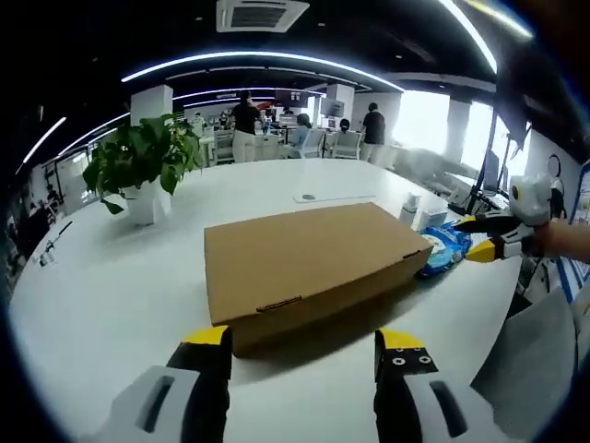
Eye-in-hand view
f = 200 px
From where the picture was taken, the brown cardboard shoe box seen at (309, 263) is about 21 centimetres away.
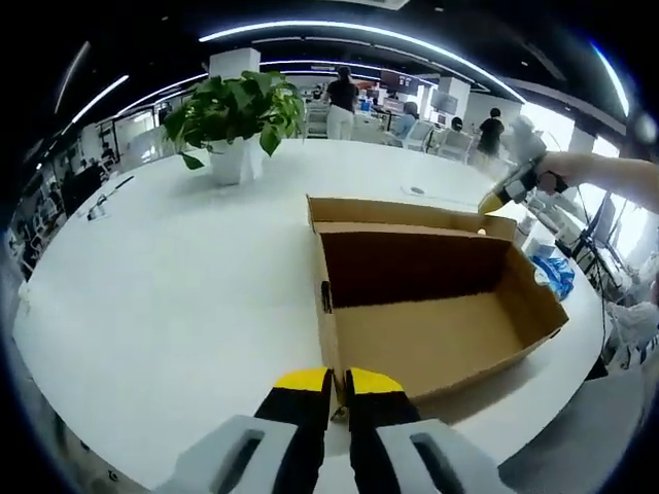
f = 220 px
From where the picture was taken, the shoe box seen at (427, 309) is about 26 centimetres away.
